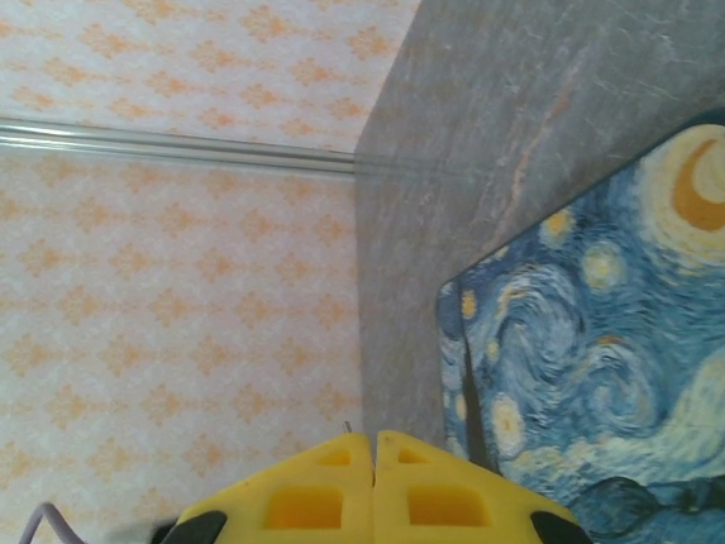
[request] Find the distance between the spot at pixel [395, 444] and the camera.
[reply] 8.4 cm
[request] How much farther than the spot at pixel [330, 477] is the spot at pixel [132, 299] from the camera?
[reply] 67.2 cm
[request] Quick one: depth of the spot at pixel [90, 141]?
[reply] 76.6 cm
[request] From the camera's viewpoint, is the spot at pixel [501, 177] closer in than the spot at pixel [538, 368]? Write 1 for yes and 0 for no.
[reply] 0
